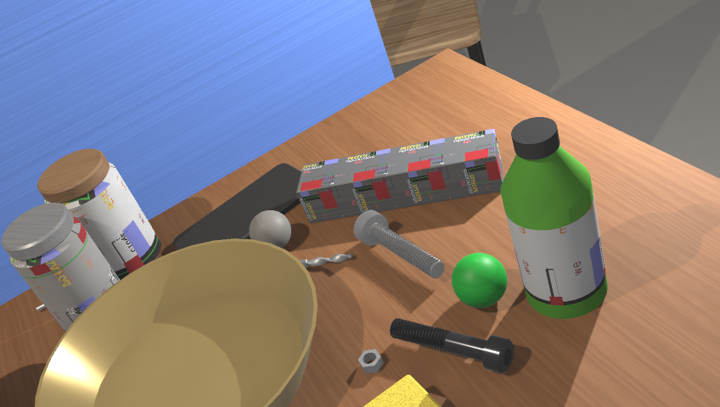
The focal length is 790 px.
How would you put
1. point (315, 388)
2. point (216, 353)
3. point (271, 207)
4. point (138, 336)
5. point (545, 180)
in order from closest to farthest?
point (545, 180)
point (315, 388)
point (216, 353)
point (138, 336)
point (271, 207)

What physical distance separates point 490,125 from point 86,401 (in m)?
0.463

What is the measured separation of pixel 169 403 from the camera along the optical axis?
2.085 feet

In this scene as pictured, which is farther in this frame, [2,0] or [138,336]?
[2,0]

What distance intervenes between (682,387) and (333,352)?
10.22 inches

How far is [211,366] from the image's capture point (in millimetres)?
653

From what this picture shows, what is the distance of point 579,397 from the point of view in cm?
53.1

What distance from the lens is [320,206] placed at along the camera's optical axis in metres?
0.754

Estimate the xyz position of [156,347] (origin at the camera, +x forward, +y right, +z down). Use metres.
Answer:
(0.692, -0.179, 0.127)

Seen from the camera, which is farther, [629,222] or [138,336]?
[138,336]

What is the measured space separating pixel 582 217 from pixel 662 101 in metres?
1.903

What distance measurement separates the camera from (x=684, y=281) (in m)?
0.578

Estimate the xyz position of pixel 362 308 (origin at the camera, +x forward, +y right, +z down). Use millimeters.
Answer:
(658, 2, 88)

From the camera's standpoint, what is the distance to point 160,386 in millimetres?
653

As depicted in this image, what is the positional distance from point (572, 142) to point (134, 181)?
602 millimetres

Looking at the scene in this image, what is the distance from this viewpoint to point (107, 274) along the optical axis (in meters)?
0.715

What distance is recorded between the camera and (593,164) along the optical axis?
2.330ft

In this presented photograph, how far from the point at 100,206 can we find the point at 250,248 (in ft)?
0.496

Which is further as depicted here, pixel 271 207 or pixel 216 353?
pixel 271 207

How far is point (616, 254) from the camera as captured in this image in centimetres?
61.9

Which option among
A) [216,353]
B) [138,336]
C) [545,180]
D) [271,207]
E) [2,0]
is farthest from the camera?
[2,0]

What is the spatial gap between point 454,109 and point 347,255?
23.5cm

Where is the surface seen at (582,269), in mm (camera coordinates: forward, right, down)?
(556, 157, 47)
